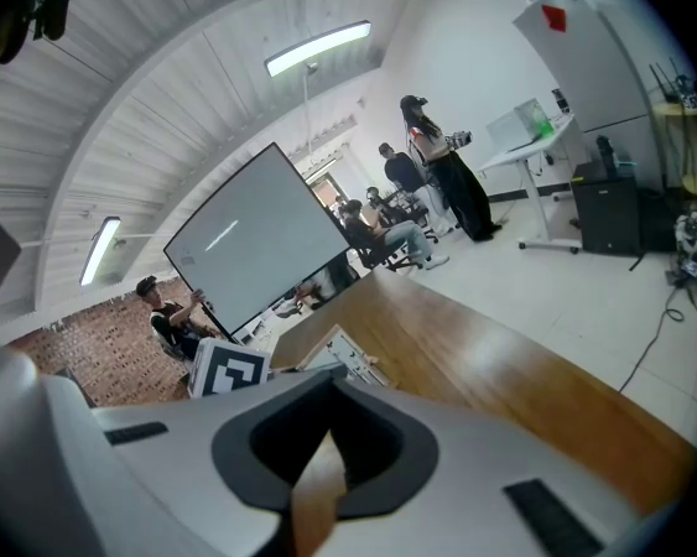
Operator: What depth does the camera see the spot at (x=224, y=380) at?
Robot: approximately 0.139 meters
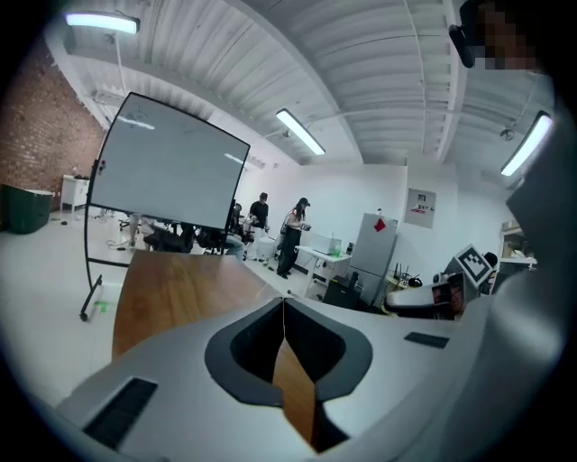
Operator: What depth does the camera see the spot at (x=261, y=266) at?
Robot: approximately 2.886 meters
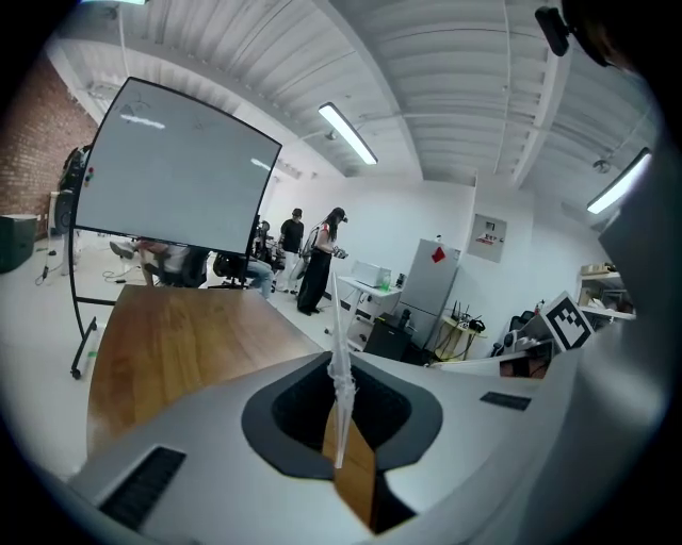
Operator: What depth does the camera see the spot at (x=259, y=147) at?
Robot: approximately 0.903 meters
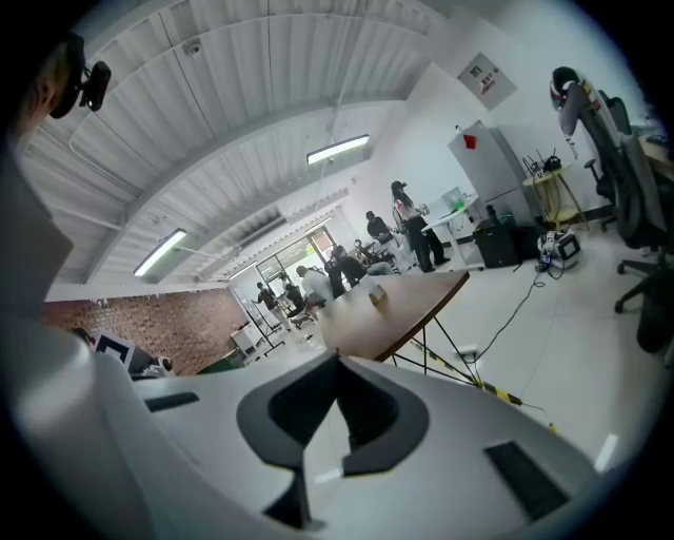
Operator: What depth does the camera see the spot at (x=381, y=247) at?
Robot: approximately 3.628 meters
